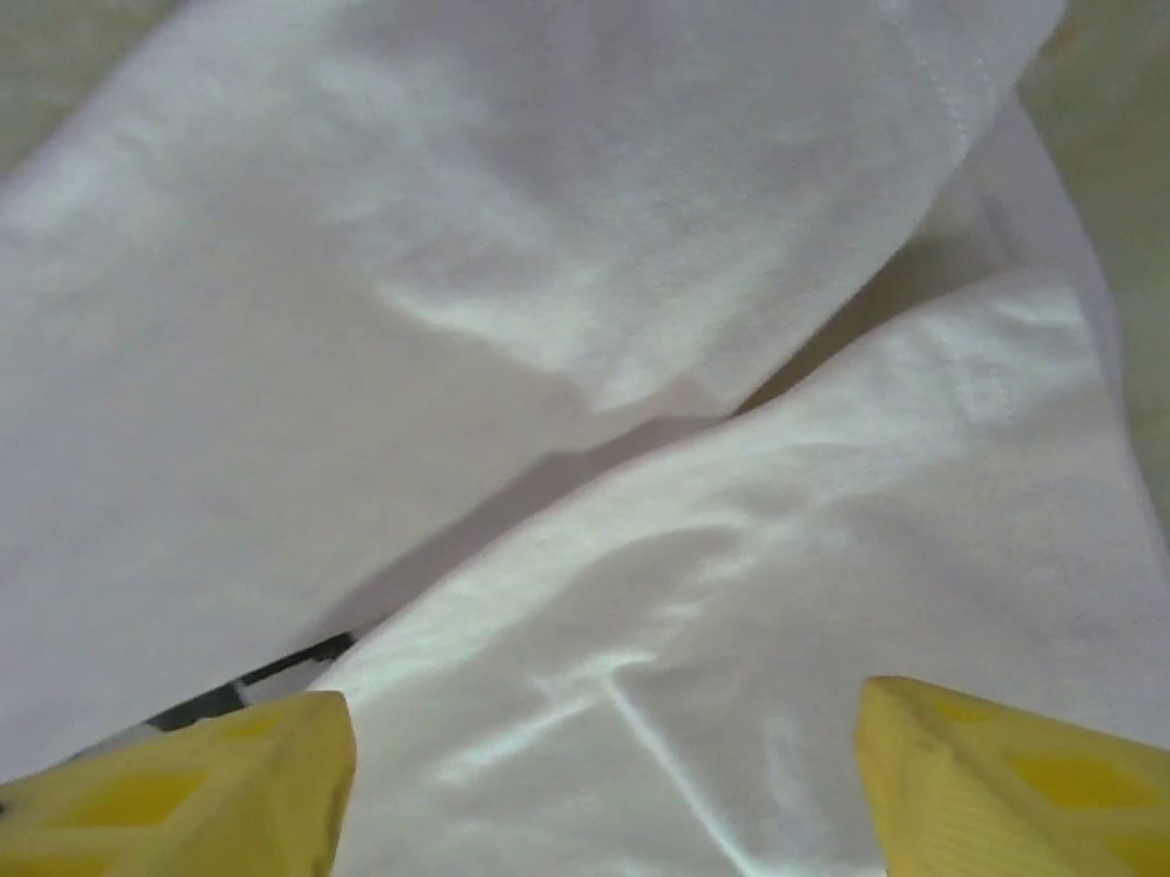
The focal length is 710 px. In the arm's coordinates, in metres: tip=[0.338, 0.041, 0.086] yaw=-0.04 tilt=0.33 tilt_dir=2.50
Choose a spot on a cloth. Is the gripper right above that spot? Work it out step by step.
Cloth: pixel (624, 695)
Going straight down, the gripper lands at: (687, 519)
Gap right in the image ~ -0.015 m
Gap up in the image ~ -0.049 m
Image right, in the arm's axes = (cos(yaw), sin(yaw)) = (cos(-0.04), sin(-0.04)) = (0.999, -0.040)
Image up, in the arm's axes = (-sin(yaw), cos(yaw)) = (0.040, 0.999)
Move = gap right * image right + gap up * image up = -0.015 * (0.999, -0.040) + (-0.049) * (0.040, 0.999) = (-0.017, -0.048) m
Target = tip + move = (0.338, 0.041) + (-0.017, -0.048) = (0.321, -0.007) m
Length of the move = sqrt((-0.017)**2 + (-0.048)**2) = 0.051 m
Lined up (within 0.02 m)? 0.051 >= 0.02, so no
